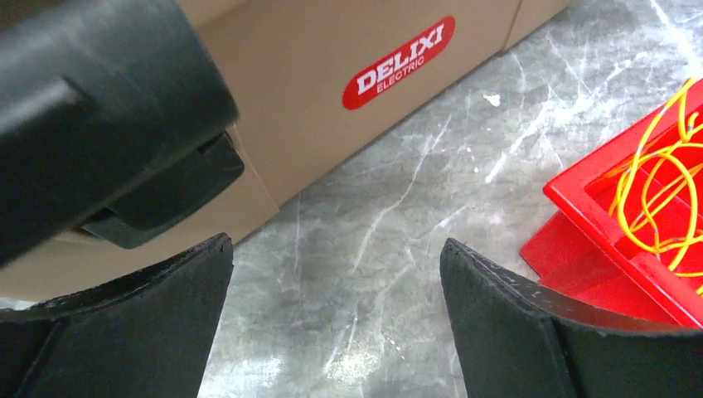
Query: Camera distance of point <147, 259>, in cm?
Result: Point <147, 259> sits about 16.4cm away.
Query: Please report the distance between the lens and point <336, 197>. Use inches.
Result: 9.2in, roughly.
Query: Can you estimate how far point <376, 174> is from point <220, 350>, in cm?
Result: About 14.0cm.
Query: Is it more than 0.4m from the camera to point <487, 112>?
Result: No
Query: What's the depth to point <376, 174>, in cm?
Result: About 23.8cm.
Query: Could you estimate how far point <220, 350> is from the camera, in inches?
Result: Approximately 7.8in.
